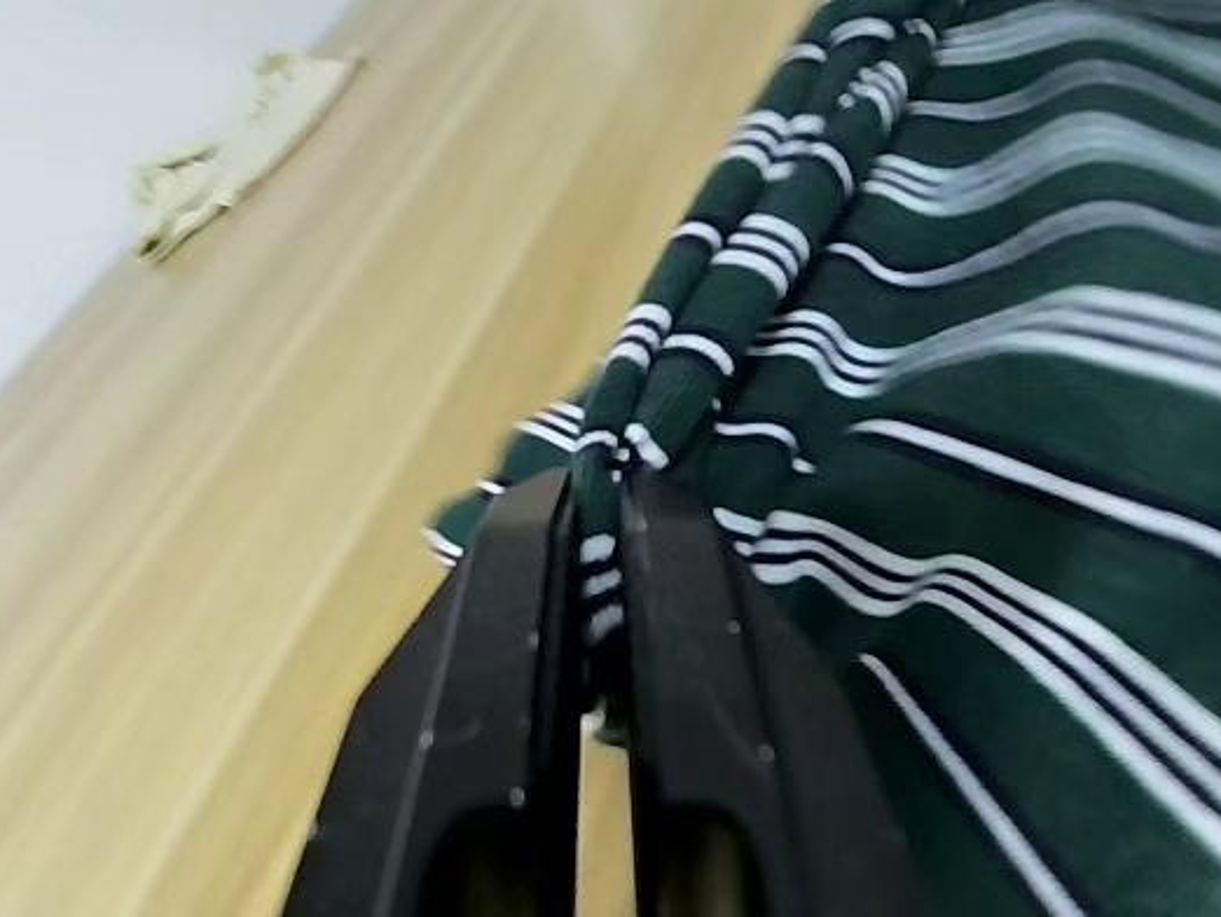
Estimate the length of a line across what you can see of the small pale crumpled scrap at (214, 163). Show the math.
Actual size ≈ 21.8 cm
Edge pixels: (138, 234), (329, 58)
Apparent size = √((329 - 138)² + (234 - 58)²) = 260 px
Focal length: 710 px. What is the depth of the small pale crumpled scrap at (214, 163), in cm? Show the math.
Depth = focal length × actual size / apparent size = 710 × 21.8 / 260 = 59.5 cm
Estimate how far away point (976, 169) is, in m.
0.14
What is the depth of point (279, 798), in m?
0.17
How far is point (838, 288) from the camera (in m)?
0.14
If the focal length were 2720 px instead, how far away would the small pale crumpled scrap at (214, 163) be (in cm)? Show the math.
Depth = focal length × actual size / apparent size = 2720 × 21.8 / 260 = 228.1 cm
